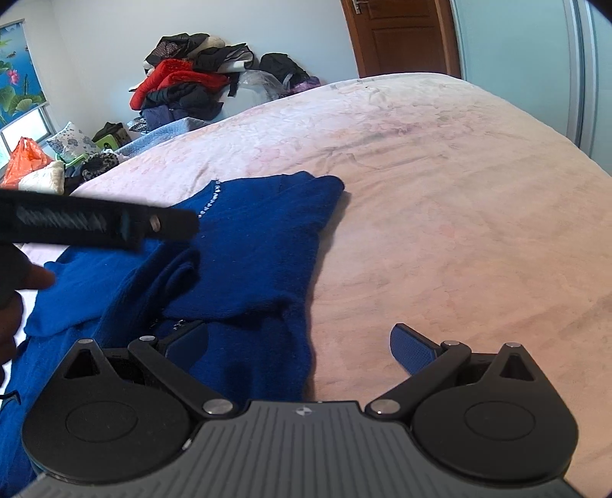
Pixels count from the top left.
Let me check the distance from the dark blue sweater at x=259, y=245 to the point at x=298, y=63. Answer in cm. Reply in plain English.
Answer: I get 223.2 cm.
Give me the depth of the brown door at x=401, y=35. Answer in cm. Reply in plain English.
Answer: Somewhere near 159.9 cm.
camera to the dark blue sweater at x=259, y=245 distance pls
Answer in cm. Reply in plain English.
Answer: Roughly 21.6 cm.
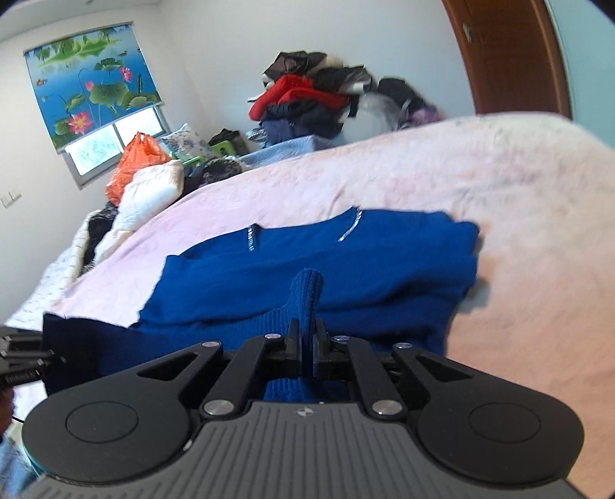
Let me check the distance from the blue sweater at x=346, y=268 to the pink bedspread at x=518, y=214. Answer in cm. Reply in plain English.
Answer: I get 20.8 cm.
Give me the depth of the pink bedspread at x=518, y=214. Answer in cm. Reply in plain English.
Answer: Somewhere near 25.1 cm.
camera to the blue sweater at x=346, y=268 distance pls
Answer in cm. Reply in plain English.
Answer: Roughly 27.3 cm.
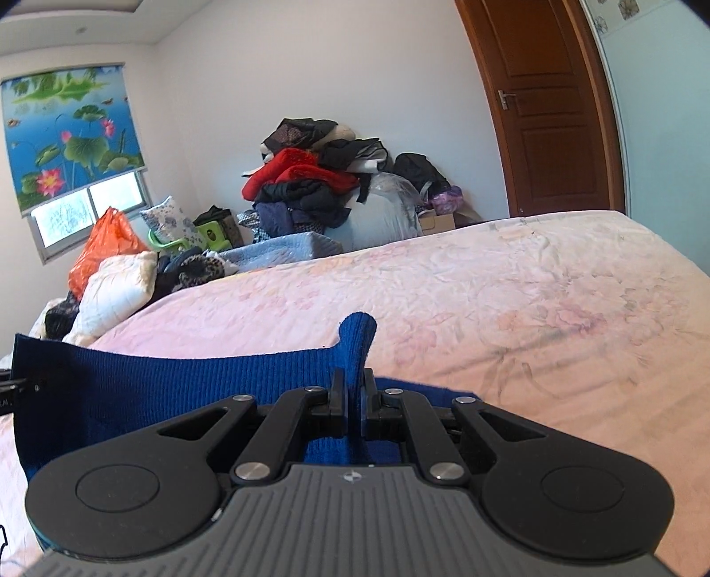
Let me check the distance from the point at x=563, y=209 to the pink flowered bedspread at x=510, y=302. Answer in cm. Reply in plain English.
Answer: I get 208.8 cm.
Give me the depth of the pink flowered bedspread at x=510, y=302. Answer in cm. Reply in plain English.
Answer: Somewhere near 37.7 cm.
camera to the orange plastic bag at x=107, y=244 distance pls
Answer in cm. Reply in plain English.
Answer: Roughly 102.7 cm.
